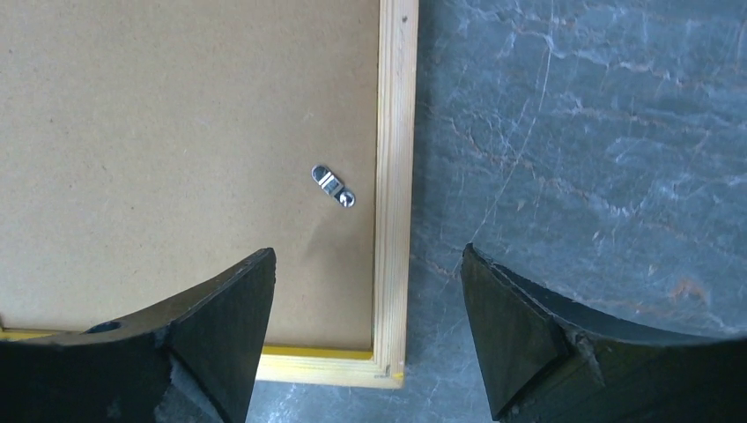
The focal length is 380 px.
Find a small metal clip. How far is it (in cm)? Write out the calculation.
Position in the image: (322, 175)
Edges: (314, 167), (351, 204)
Size in the image = √((351 − 314)² + (204 − 167)²) = 52 px
Physical size ≈ 2.5 cm
Depth = focal length × physical size ÷ size in the image = 380 × 2.5 ÷ 52 = 18.3 cm
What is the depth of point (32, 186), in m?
0.20
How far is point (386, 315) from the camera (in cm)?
18.6
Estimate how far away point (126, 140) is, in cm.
18.8
